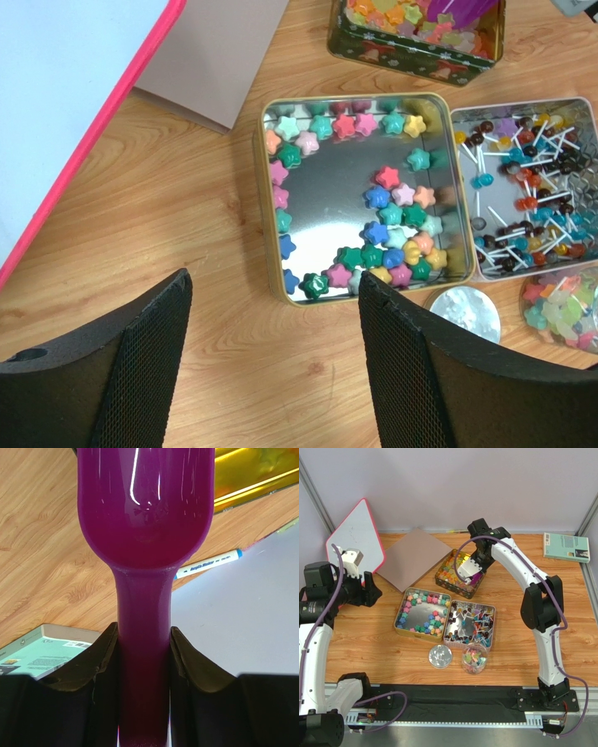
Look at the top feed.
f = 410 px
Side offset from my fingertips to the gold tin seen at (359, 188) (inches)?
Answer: That's 3.3 inches to the right.
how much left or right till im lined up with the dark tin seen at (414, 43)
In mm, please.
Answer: It's 133 millimeters to the right.
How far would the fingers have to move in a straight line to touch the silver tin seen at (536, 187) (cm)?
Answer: My estimate: 42.2 centimeters.
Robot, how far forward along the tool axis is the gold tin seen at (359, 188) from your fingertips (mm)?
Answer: Still 215 millimeters.
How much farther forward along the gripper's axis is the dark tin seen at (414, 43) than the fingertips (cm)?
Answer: That'd be 30.8 centimeters.
